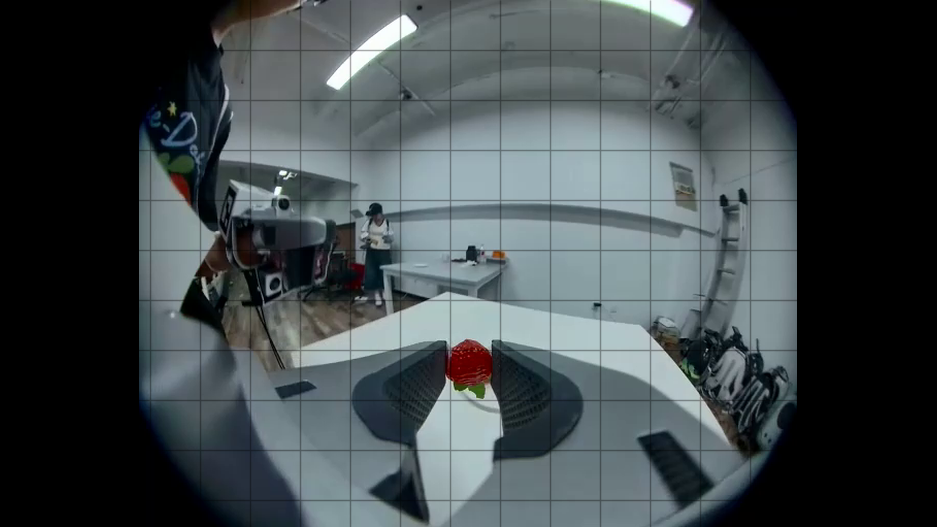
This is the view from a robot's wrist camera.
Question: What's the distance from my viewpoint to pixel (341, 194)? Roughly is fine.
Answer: around 9 feet

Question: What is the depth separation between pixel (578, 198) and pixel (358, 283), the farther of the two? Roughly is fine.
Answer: around 5 feet

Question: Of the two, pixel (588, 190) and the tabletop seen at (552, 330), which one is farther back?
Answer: pixel (588, 190)

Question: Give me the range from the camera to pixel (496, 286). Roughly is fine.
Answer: around 6 feet

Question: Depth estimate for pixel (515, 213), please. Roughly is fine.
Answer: around 6 feet

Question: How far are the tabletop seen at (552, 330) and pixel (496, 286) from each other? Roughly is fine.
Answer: around 5 feet

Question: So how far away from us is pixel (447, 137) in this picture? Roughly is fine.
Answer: around 6 feet

